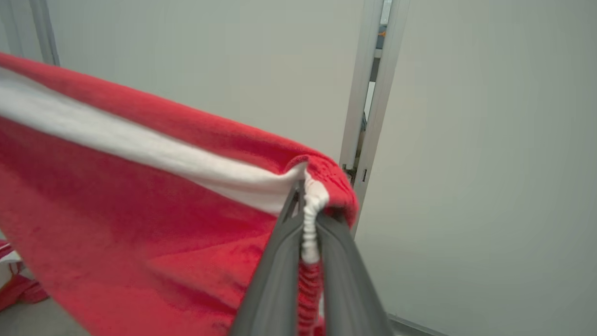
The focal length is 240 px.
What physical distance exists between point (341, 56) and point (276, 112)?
0.653 ft

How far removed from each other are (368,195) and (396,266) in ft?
0.694

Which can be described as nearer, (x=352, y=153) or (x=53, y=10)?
(x=352, y=153)

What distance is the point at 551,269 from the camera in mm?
503

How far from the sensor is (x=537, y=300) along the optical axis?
53.3 cm

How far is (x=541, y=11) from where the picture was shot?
389mm

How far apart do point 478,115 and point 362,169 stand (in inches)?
10.21

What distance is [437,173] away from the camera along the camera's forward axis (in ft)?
1.724

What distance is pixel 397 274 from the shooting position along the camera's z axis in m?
0.632

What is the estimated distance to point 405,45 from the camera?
0.474m

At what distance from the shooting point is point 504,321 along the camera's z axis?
0.572 m

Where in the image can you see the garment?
[136, 210]

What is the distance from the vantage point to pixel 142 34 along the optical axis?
64.8 centimetres

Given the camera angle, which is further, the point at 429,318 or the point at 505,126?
the point at 429,318

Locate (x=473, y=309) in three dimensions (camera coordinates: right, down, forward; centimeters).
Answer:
(44.7, 36.2, 59.1)

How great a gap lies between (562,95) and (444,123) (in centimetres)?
20.6

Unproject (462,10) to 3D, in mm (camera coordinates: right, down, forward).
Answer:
(306, -294, 428)

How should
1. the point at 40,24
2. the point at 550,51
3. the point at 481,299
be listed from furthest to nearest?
the point at 40,24 > the point at 481,299 > the point at 550,51
